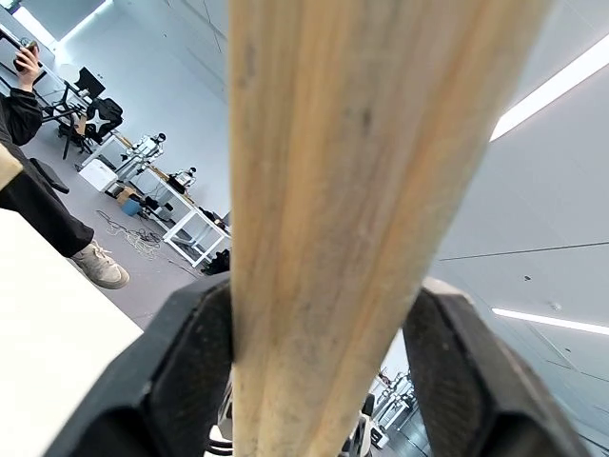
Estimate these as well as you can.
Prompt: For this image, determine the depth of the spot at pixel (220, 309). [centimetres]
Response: 7.5 cm

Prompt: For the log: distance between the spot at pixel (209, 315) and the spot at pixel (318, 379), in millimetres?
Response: 34 mm

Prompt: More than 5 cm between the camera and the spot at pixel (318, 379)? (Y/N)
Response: Y

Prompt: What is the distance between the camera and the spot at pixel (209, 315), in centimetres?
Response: 7.0 cm

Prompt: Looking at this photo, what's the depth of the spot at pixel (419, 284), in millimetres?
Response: 66 mm

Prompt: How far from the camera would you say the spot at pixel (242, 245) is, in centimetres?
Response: 6.5 cm

